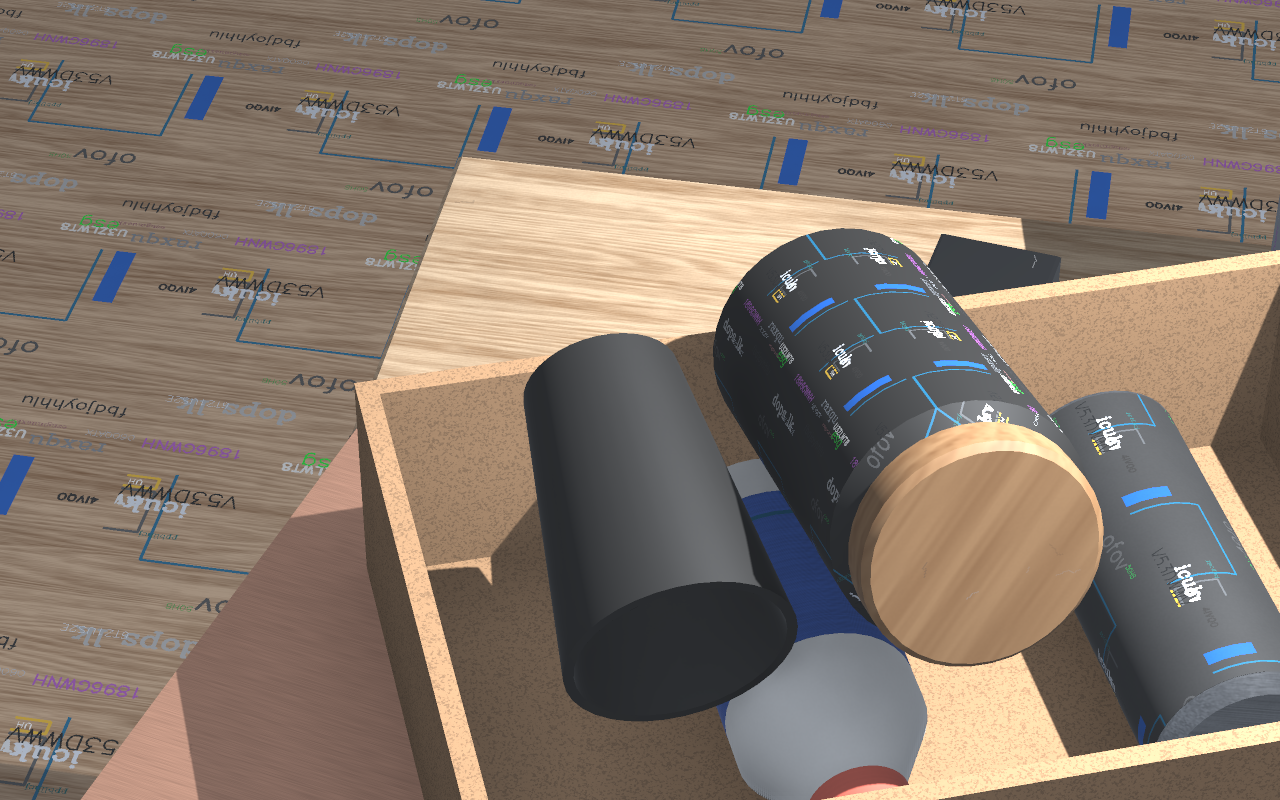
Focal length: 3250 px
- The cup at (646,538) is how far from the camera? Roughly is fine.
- Its depth is about 0.87m.
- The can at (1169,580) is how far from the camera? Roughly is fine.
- Its depth is about 0.93m.
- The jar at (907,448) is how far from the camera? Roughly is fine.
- Its depth is about 0.84m.
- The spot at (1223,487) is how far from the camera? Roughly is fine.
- Its depth is about 1.04m.
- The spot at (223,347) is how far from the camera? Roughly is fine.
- Its depth is about 2.16m.
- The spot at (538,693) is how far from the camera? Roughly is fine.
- Its depth is about 0.97m.
